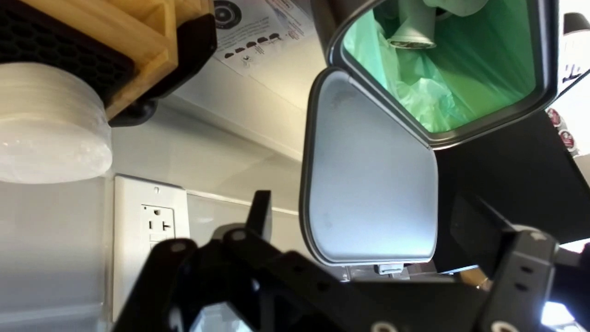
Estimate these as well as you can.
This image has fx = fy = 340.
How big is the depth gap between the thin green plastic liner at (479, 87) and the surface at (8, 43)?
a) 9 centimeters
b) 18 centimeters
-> b)
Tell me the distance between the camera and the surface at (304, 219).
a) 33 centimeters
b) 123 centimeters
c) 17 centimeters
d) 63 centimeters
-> c)
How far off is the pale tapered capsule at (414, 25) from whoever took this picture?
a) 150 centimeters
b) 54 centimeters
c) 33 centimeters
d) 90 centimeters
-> c)
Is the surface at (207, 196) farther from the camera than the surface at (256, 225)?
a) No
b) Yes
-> b)
